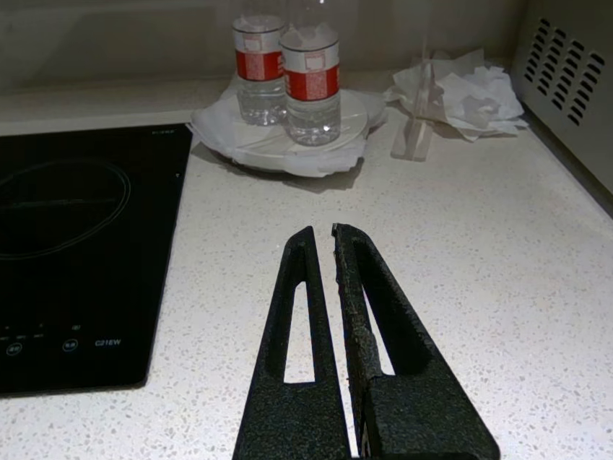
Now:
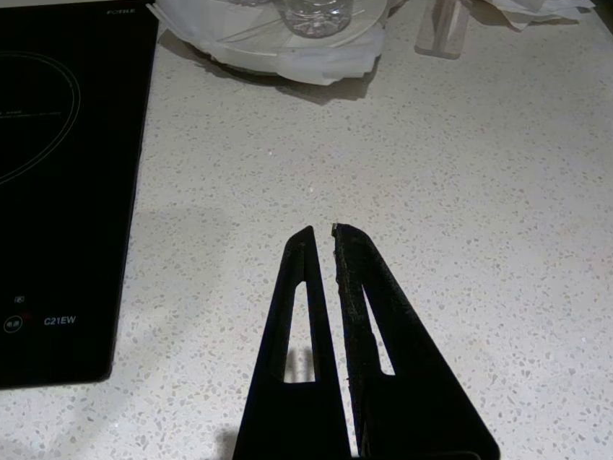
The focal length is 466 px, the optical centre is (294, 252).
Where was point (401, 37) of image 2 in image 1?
[380, 147]
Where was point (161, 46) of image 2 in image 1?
[193, 155]
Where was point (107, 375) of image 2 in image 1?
[144, 383]
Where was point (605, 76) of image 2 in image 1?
[540, 171]
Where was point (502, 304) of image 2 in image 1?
[463, 330]
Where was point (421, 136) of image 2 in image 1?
[396, 213]
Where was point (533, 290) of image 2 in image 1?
[488, 320]
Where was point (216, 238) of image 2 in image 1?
[233, 285]
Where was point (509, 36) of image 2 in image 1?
[464, 145]
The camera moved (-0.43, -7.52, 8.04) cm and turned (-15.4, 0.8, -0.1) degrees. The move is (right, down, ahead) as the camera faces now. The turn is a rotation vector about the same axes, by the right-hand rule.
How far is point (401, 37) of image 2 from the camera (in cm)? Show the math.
Same point in image 1: (380, 147)
Lens distortion: small
Corrected for the turn = (380, 147) rotated by (15.4, -0.8, 0.1) degrees = (382, 4)
Parallax in y = 4 - 37 = -33 px
Pixels from centre = 4 - 252 = -248 px
Depth = (focal length * move down - pixels from centre * move ahead) / parallax = (466 * (-7.52) - (-248) * 8.04) / (-33) = (-3504.32 - (-1993.92)) / (-33) = -1510.4 / (-33) = 45.8 cm
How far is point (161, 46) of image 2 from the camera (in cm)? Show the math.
Same point in image 1: (193, 155)
Lens distortion: small
Corrected for the turn = (193, 155) rotated by (15.4, -0.8, 0.1) degrees = (176, 12)
Parallax in y = 12 - 46 = -34 px
Pixels from centre = 12 - 252 = -240 px
Depth = (focal length * move down - pixels from centre * move ahead) / parallax = (466 * (-7.52) - (-240) * 8.04) / (-34) = (-3504.32 - (-1929.6)) / (-34) = -1574.72 / (-34) = 46.3 cm
